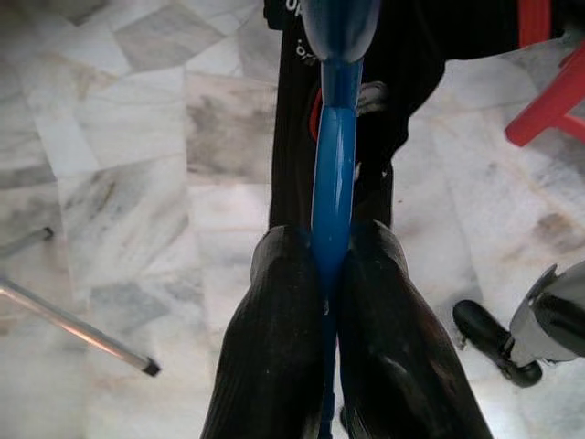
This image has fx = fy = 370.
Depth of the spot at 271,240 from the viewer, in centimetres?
8.4 centimetres
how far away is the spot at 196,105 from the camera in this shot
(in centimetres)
101.5 centimetres
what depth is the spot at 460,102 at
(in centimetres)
97.6 centimetres
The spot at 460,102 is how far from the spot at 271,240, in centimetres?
104.0 centimetres
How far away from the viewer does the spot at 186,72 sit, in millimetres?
1058 millimetres
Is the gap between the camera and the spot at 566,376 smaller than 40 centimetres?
no
